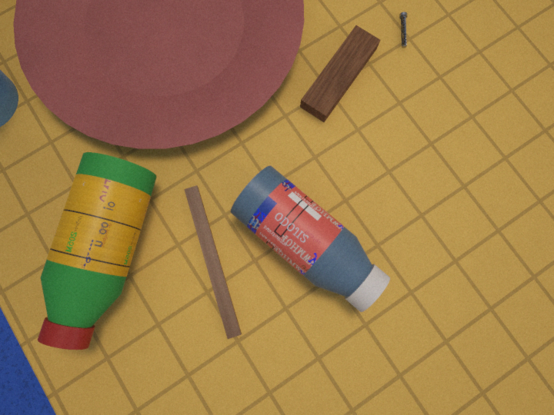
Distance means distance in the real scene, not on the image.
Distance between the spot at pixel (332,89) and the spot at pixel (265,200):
4in
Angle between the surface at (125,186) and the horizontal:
38°
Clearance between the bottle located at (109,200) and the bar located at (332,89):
5in
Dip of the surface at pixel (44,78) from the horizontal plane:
14°
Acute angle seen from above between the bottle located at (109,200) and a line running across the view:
77°
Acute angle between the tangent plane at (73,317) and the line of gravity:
53°
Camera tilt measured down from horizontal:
79°
